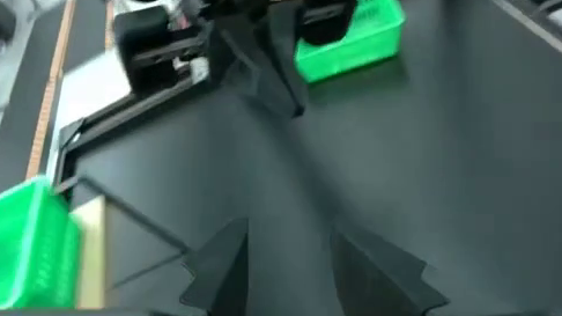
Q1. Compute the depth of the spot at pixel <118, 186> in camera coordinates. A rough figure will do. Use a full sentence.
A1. Measured from the camera, the spot at pixel <118, 186> is 575mm away.

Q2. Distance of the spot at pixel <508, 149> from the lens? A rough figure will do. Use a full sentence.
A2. The spot at pixel <508, 149> lies at roughly 404mm from the camera.

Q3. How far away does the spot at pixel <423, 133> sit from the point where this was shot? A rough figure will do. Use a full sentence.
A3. From the lens, the spot at pixel <423, 133> is about 448mm away.

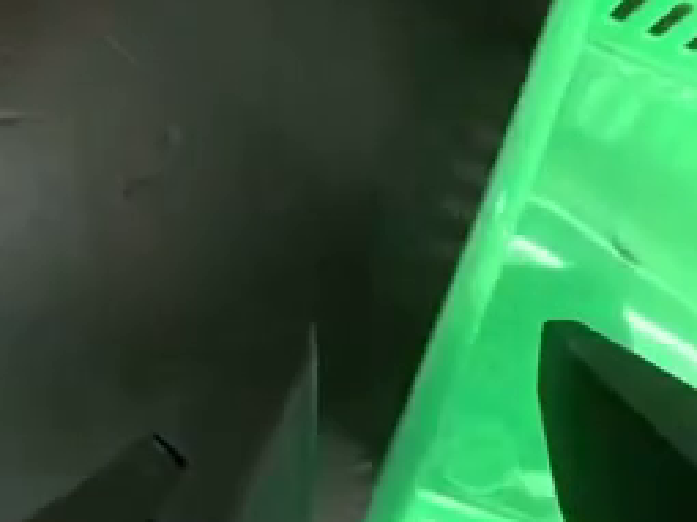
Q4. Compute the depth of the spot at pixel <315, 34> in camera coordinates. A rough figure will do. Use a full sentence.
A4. Measured from the camera, the spot at pixel <315, 34> is 159mm away.

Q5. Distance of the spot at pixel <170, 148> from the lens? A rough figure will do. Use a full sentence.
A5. The spot at pixel <170, 148> lies at roughly 158mm from the camera.

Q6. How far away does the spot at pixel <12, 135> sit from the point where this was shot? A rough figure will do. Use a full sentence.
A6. From the lens, the spot at pixel <12, 135> is about 157mm away.

